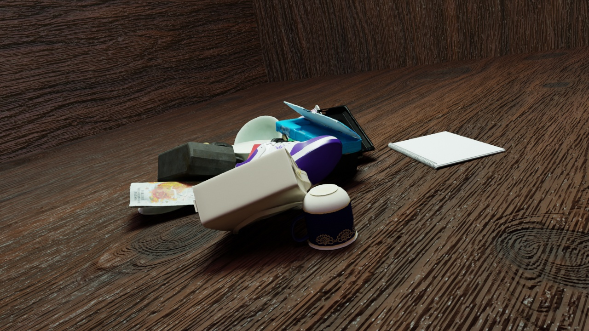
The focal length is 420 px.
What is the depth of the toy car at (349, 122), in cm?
114.0
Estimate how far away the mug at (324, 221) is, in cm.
70.9
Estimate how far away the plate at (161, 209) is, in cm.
108.0
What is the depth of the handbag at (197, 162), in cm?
111.8
